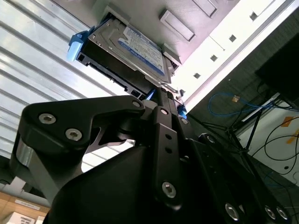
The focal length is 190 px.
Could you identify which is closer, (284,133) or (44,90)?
(44,90)

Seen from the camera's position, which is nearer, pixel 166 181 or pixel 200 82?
pixel 166 181

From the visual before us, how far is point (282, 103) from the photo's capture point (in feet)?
3.687

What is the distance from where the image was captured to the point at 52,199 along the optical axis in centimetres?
6.6

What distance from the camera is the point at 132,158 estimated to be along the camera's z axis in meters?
0.079

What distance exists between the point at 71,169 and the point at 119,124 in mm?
42

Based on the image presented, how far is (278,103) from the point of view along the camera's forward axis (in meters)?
1.129

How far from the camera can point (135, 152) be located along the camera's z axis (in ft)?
0.272

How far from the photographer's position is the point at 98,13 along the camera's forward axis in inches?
10.43

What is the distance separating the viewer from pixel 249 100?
126.7 cm

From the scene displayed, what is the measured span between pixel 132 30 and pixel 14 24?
18.6cm

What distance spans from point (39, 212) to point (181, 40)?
2.509 ft

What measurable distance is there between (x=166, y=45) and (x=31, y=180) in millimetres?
256

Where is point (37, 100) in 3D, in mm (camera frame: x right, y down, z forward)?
(-212, -21, 349)

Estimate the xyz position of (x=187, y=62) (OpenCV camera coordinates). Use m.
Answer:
(0.065, -0.081, 0.311)

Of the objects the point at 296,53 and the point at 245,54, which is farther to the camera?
the point at 296,53

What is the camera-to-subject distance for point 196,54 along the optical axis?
30.3 centimetres
